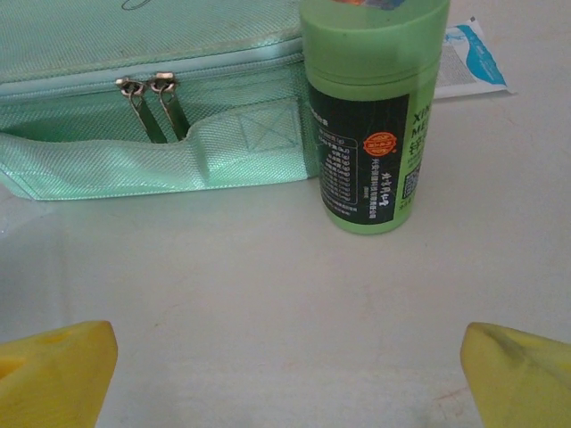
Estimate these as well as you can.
Before grasping the small green-lidded jar located at (371, 51), what lateral and vertical alignment move is needed? (Unit: inches) Digits only. Count left and down as positive. -1.0, -2.7
From the wrist camera, does the mint-green case located at (76, 143) show up left or right of the gripper? left
Which direction along the image's vertical axis must the gripper shift to point at the mint-green case located at (76, 143)? up
How much does the wrist need to advance for the fingertips to be even with the small green-lidded jar located at (371, 51)? (Unit: inches) Digits only. 2.1
Please estimate how far the mint-green case located at (76, 143) lies ahead of the gripper tips along its pointing axis. (Unit: inches) Digits only. 4.0
